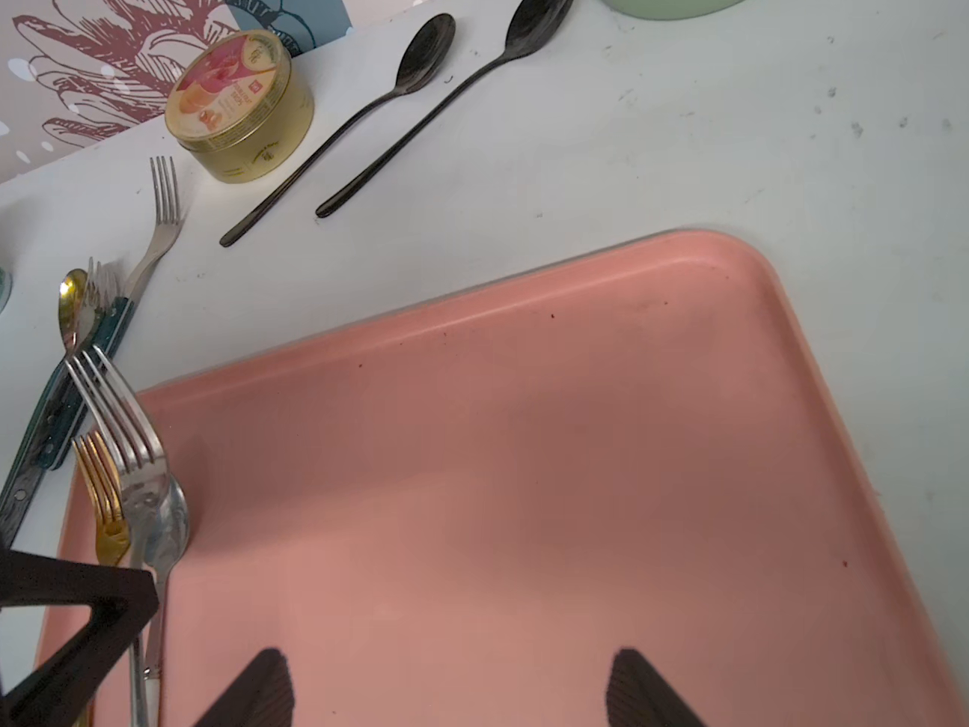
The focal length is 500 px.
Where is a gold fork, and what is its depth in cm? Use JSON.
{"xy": [93, 460], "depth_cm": 28.6}
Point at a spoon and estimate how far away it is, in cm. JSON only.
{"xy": [542, 11], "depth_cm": 32.1}
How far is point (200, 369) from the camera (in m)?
0.32
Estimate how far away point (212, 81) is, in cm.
35.9
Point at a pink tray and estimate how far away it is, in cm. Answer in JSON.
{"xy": [537, 473], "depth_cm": 22.5}
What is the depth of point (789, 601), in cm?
18.1
